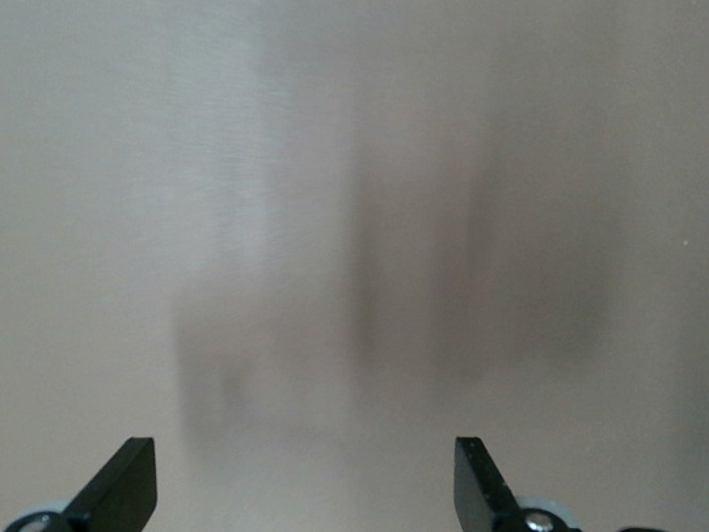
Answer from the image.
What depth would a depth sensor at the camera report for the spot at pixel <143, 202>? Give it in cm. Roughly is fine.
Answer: 18
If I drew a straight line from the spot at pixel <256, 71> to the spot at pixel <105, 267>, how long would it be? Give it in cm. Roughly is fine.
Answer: 9
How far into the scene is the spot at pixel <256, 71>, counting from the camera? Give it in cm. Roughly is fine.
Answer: 18
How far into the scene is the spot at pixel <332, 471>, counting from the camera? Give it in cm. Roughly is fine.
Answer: 21
